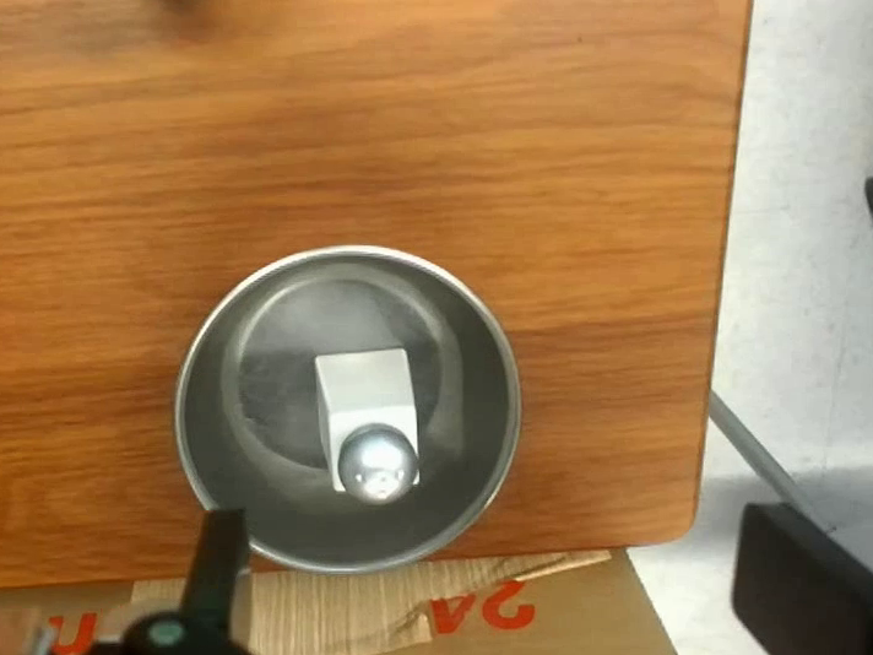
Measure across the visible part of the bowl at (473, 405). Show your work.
Actual size ≈ 11.8 cm
Opposite edges: (174, 409), (520, 409)
Size in the image = 520 - 174 = 346 px
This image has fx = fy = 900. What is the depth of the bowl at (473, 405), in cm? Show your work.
Distance = focal length · actual size / size in the image = 900 · 11.8 / 346 = 30.7 cm
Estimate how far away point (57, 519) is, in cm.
37.4
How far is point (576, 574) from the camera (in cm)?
39.4
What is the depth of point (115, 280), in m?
0.34
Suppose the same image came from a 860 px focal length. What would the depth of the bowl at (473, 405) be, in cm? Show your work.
Distance = focal length · actual size / size in the image = 860 · 11.8 / 346 = 29.3 cm
